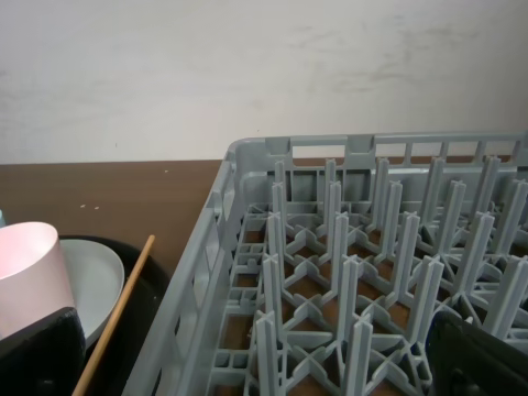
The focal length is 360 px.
Q1. lateral delta fingertips to the chopstick located at [113, 320]
A1. Left by 11.5 cm

Q2. tcp to the chopstick located at [113, 320] along the approach axis, how far
A2. 15.5 cm

